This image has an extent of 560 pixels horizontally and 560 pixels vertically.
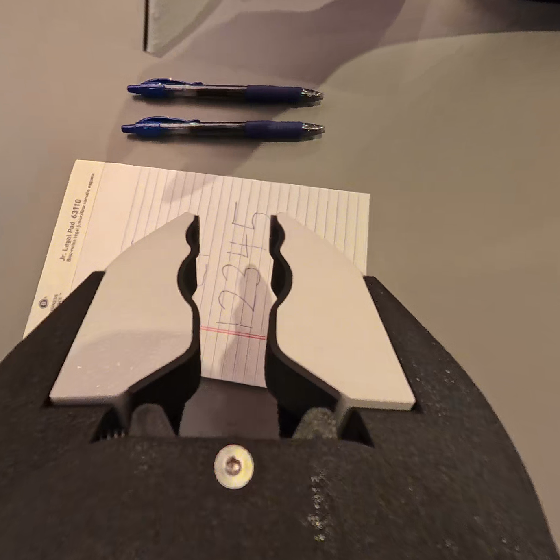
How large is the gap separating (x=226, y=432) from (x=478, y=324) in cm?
15.9

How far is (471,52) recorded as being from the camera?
24.2 centimetres

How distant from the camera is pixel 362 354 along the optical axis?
0.255 feet

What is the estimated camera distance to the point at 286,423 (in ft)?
0.653

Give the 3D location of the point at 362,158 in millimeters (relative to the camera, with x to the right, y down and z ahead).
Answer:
(54, -85, 224)

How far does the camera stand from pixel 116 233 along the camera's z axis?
202mm

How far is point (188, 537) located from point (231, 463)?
0.037 ft

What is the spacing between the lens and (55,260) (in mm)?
196

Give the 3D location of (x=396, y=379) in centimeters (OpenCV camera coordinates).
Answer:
(2.3, 1.9, 7.4)

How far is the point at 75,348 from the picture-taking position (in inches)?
2.68

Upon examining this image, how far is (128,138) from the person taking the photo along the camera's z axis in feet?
0.696

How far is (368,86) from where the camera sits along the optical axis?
0.762 feet

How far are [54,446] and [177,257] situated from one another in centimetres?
5.5

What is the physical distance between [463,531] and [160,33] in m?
0.142

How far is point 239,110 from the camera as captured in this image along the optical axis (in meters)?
0.222

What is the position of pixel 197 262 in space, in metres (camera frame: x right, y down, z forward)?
(-0.055, -0.013, 0.205)

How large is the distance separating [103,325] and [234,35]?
10.07 inches
